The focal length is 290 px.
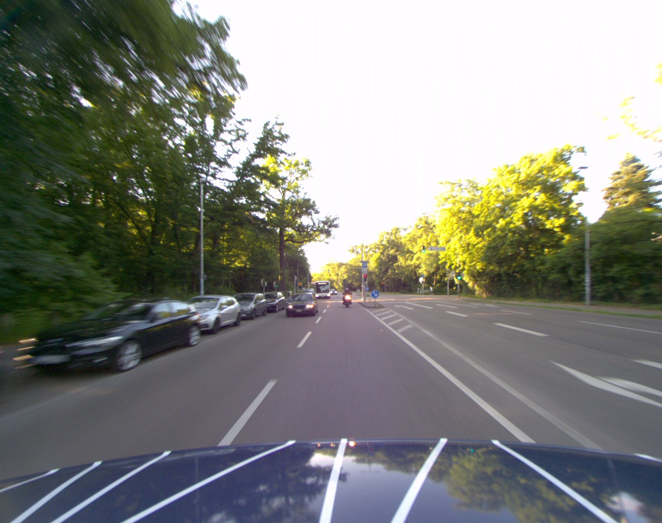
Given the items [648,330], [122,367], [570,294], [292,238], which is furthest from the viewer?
[292,238]

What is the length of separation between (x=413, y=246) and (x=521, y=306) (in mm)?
45208

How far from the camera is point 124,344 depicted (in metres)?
5.97

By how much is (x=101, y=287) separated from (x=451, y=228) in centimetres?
3809

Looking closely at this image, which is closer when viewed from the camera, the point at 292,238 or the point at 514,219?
the point at 514,219

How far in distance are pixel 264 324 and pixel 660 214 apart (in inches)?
857

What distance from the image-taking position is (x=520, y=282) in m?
26.3

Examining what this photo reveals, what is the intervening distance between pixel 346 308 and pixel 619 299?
17380mm

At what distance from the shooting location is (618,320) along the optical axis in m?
10.6

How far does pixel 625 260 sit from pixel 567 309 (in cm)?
548

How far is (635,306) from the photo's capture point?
14770 mm

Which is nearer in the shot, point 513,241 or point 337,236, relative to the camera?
point 513,241

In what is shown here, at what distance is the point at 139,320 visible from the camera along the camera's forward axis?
8.44 metres

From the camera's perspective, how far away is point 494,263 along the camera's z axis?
104 ft

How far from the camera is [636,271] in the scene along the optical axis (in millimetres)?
15350

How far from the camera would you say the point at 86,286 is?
36.1 ft

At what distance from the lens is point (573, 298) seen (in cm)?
1943

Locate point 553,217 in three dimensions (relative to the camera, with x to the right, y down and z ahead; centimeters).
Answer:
(1877, -363, 2449)

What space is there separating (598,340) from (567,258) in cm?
1591

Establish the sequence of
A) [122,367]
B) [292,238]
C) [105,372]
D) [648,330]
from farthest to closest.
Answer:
1. [292,238]
2. [648,330]
3. [122,367]
4. [105,372]

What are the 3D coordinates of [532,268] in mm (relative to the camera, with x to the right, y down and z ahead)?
(16982, 639, 24015)

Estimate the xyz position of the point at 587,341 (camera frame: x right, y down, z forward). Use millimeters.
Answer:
(6720, 2106, 7218)

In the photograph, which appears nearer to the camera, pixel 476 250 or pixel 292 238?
pixel 476 250
